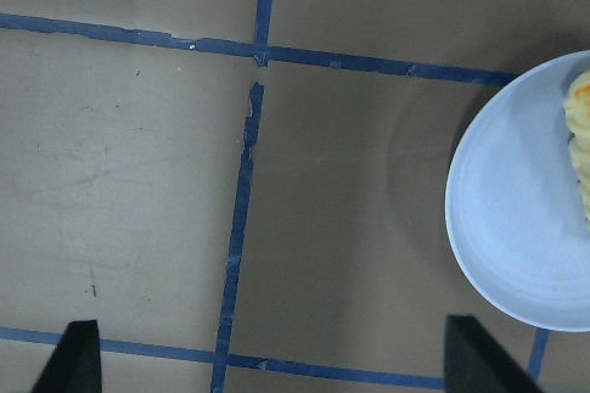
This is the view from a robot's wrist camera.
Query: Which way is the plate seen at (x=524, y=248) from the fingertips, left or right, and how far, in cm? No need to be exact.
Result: right 21 cm
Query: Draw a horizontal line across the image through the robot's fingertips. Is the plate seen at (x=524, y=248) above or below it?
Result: above
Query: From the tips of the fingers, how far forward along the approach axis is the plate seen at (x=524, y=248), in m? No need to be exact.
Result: 0.25 m
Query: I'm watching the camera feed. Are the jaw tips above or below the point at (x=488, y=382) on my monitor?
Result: above
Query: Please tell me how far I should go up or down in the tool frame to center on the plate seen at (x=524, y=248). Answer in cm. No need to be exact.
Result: down 6 cm
